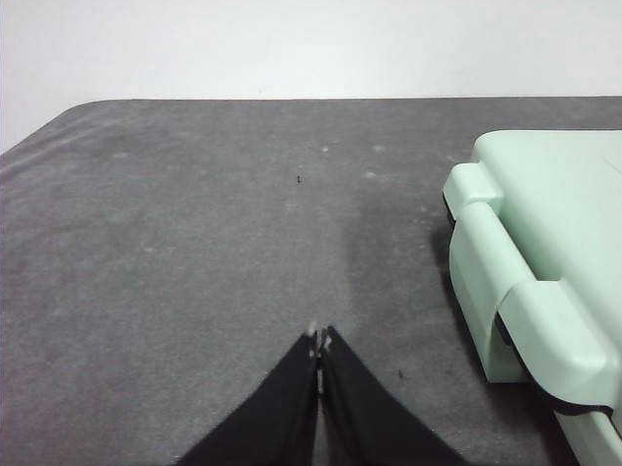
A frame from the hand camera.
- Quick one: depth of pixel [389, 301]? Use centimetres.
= 30.6
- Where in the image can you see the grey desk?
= [174, 255]
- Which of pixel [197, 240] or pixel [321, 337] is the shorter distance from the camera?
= pixel [321, 337]
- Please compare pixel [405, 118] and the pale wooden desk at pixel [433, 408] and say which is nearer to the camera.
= No pale wooden desk visible
